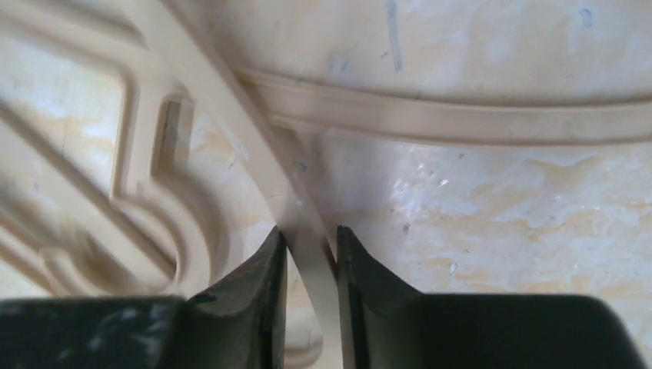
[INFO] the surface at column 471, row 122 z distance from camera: 5.1 inches.
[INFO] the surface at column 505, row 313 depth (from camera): 1.3 inches.
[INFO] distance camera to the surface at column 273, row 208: 5.5 inches.
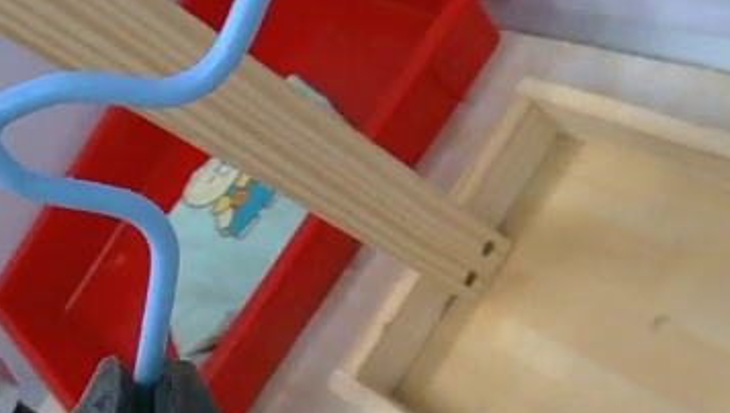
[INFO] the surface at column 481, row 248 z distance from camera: 22.9 inches.
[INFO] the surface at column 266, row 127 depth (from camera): 16.5 inches.
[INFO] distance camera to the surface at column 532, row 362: 22.2 inches.
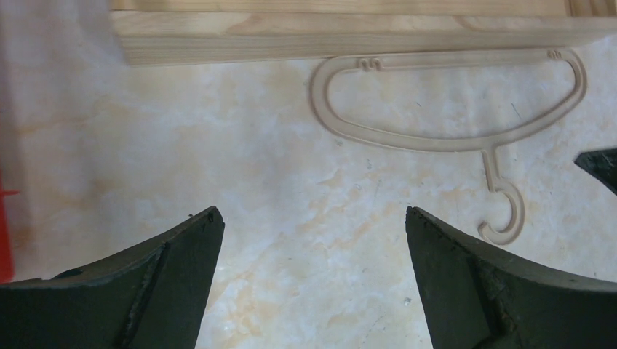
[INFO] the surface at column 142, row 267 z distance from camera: 3.2 inches.
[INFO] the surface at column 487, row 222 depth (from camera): 14.3 inches.
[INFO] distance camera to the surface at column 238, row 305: 10.2 inches.
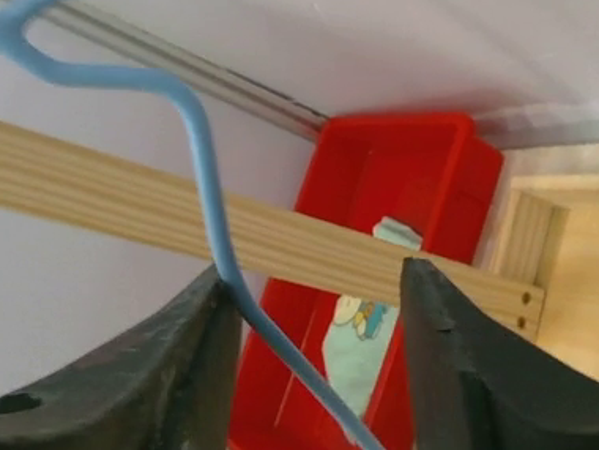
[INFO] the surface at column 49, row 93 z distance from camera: 30.7 inches.
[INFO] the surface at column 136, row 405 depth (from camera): 3.0 inches.
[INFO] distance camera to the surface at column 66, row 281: 31.5 inches.
